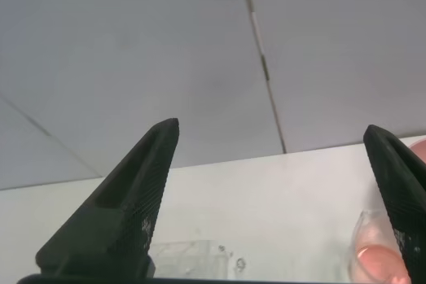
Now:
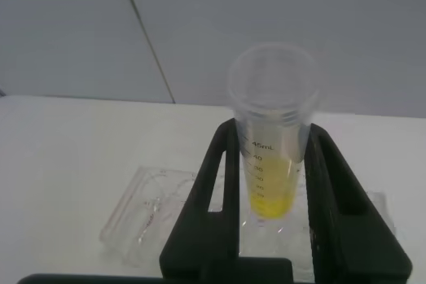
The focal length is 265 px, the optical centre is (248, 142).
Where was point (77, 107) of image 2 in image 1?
[26, 197]
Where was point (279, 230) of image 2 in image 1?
[170, 270]
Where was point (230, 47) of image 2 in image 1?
[119, 139]
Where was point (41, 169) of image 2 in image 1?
[3, 260]
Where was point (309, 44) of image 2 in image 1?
hidden
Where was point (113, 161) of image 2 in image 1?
hidden
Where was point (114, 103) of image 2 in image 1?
[55, 187]
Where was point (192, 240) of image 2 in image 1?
on the gripper
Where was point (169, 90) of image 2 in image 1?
[91, 171]
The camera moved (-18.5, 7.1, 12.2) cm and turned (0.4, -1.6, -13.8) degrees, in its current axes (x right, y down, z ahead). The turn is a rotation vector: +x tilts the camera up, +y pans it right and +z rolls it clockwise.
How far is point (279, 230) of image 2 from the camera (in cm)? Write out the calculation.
In image 1: (170, 270)
Lens distortion: small
With the camera's turn undone = (170, 270) rotated by (-0.4, 1.6, 13.8) degrees = (149, 250)
Disparity in x = 149 - 279 = -130 px
Pixels from centre = 149 - 248 = -99 px
Depth = (focal length * move right - pixels from centre * move ahead) / disparity = (265 * (-18.5) - (-99) * 12.2) / (-130) = (-4902.5 - (-1207.8)) / (-130) = -3694.7 / (-130) = 28.4 cm
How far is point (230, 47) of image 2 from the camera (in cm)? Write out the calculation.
In image 1: (119, 139)
Lens distortion: small
With the camera's turn undone = (119, 139) rotated by (-0.4, 1.6, 13.8) degrees = (132, 111)
Disparity in x = 132 - 230 = -98 px
Pixels from centre = 132 - 248 = -116 px
Depth = (focal length * move right - pixels from centre * move ahead) / disparity = (265 * (-18.5) - (-116) * 12.2) / (-98) = (-4902.5 - (-1415.2)) / (-98) = -3487.3 / (-98) = 35.6 cm
